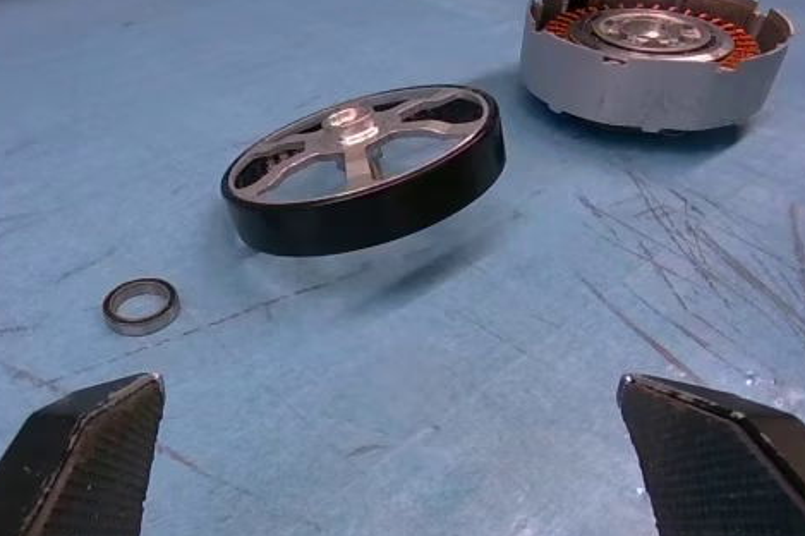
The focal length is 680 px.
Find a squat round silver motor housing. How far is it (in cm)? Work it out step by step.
Position in the image: (649, 71)
Edge pixels: (524, 36), (777, 75)
Apparent span = √((777 − 524)² + (75 − 36)²) = 256 px
Real span ≈ 8.9 cm
Depth = focal length × real span / apparent span = 680 × 8.9 / 256 = 23.6 cm
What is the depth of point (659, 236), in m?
0.204
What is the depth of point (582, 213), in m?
0.214
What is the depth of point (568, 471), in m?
0.148
